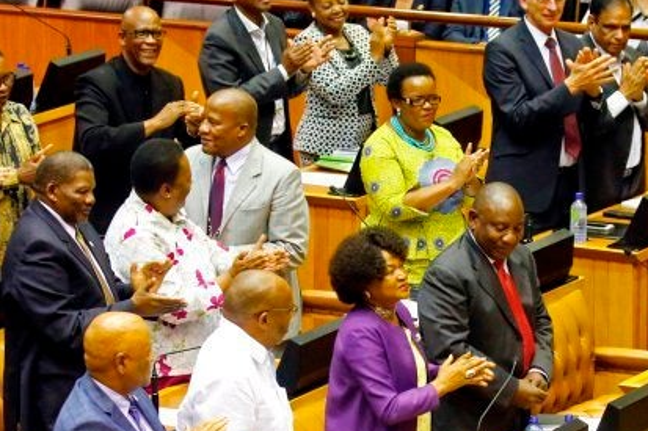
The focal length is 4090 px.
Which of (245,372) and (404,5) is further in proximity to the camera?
(404,5)

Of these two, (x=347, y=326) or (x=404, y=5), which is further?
(x=404, y=5)

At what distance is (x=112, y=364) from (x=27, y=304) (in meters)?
1.97

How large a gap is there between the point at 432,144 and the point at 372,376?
9.12 feet

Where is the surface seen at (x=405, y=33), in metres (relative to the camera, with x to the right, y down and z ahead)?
(0.35, -0.78, 17.47)

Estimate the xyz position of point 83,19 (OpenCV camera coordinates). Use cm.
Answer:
(-110, -90, 1865)

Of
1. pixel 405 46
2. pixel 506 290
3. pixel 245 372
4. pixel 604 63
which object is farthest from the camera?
pixel 405 46

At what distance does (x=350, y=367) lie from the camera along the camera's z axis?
34.5 feet

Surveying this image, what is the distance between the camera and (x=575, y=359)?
13.2 m

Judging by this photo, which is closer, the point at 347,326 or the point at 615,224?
the point at 347,326

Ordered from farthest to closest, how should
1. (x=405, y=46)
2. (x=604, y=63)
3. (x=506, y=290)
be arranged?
(x=405, y=46) > (x=604, y=63) > (x=506, y=290)

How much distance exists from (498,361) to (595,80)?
2972 mm

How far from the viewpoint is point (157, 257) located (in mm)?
11492

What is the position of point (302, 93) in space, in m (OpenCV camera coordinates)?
(-0.09, -0.50, 16.70)

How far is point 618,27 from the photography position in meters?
14.9

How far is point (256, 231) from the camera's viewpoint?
12592mm

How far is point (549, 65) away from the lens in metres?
14.6

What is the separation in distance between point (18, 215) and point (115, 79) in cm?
115

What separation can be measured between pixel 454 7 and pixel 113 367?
9.08 meters

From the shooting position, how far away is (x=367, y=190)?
13.1 metres

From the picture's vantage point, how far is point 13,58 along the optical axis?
749 inches

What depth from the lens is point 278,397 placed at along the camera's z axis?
32.2 ft

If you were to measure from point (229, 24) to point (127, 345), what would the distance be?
6.05 metres
